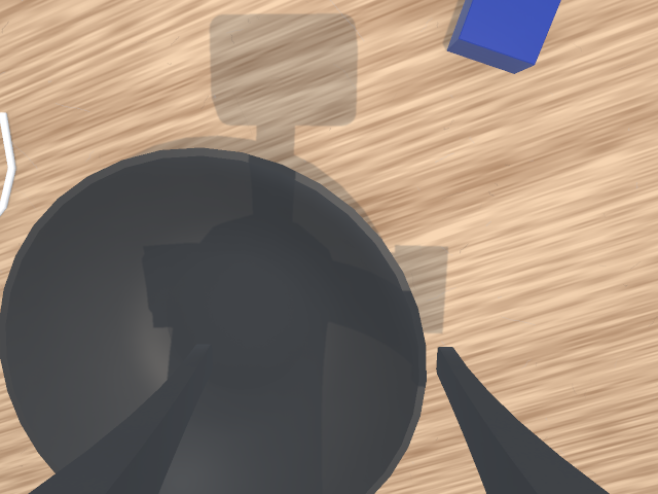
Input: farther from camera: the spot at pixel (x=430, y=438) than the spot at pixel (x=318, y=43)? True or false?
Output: True
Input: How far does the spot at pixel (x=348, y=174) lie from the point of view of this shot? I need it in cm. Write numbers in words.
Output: Twenty-three centimetres
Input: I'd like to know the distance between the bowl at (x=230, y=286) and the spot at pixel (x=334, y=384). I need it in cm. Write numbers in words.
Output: Seven centimetres
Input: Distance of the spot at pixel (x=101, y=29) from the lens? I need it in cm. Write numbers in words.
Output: Twenty-two centimetres
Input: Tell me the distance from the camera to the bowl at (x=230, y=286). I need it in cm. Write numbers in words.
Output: Twenty-four centimetres
